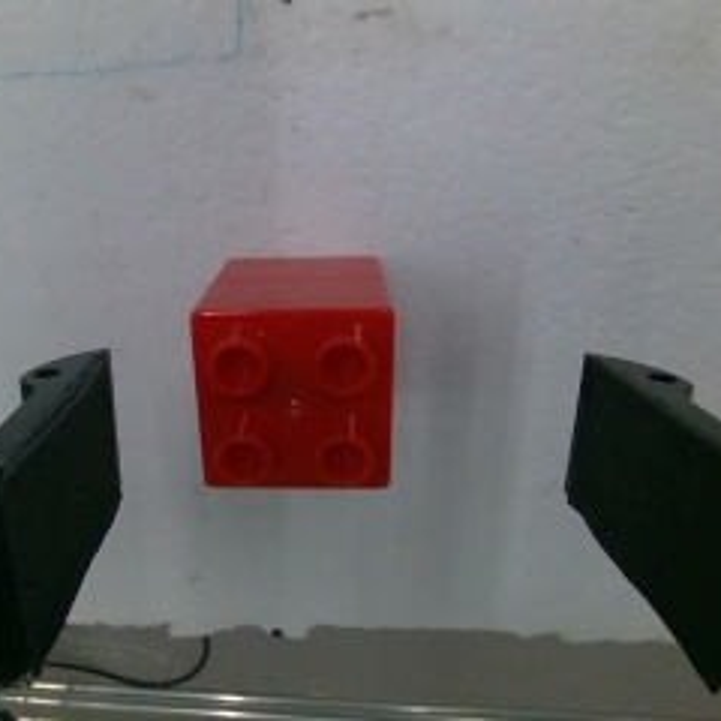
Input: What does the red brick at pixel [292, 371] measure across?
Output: My estimate is 3.0 centimetres.
